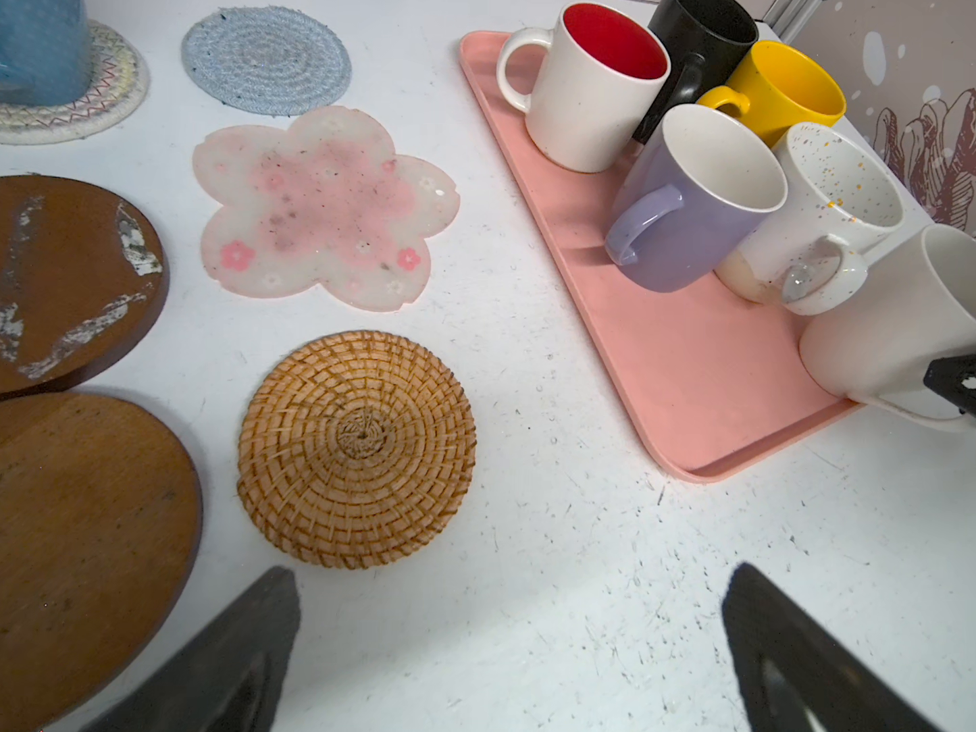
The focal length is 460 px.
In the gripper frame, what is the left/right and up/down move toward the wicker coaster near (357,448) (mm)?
left by 68 mm; down by 57 mm
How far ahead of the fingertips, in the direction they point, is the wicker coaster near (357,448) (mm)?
106 mm
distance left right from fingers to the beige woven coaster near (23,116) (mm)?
left by 254 mm
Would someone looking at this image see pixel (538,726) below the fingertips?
yes
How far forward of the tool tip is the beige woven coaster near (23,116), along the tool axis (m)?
0.203 m
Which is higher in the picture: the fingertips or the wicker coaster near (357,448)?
the wicker coaster near (357,448)
